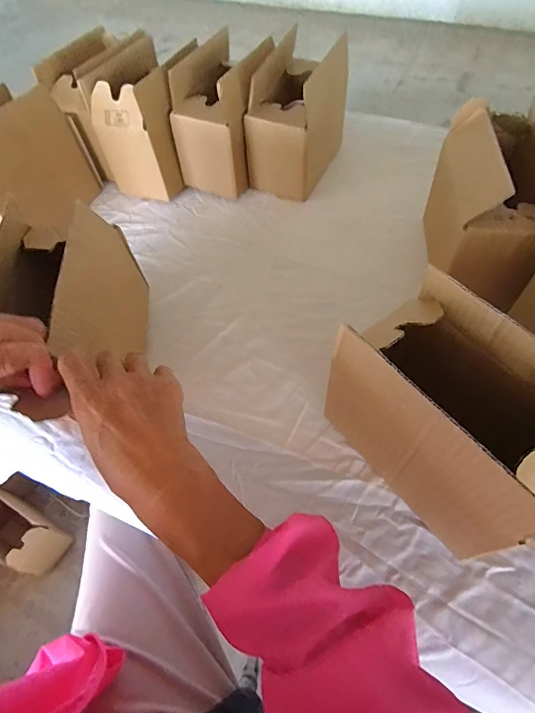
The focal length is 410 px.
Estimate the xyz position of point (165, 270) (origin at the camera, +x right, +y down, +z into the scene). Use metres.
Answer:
(-0.139, -0.117, 0.565)

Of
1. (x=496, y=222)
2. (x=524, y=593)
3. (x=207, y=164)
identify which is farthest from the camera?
(x=207, y=164)

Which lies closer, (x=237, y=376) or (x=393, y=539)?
(x=393, y=539)

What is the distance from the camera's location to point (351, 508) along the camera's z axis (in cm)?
38.0

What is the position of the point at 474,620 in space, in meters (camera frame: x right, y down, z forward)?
(0.165, 0.209, 0.329)

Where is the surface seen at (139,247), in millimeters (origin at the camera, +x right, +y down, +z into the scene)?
(-187, -159, 606)

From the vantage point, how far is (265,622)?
0.738ft

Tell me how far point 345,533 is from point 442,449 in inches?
5.94

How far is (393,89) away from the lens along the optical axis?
2.437m

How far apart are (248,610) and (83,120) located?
2.265 feet

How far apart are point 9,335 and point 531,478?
1.148 feet

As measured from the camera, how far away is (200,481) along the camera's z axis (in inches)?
10.09

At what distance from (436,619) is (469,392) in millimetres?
185

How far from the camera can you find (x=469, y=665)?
0.321 meters

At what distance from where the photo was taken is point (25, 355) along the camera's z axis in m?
0.284

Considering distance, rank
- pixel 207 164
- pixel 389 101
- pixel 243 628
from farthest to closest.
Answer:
pixel 389 101, pixel 207 164, pixel 243 628

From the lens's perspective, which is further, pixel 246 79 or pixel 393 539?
pixel 246 79

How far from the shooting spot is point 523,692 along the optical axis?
310mm

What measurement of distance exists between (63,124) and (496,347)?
2.082 feet

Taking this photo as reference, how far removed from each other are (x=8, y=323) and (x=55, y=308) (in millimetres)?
46

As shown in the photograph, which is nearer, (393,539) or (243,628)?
(243,628)

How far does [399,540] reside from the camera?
362 mm

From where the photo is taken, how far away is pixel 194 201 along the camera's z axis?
2.165 feet
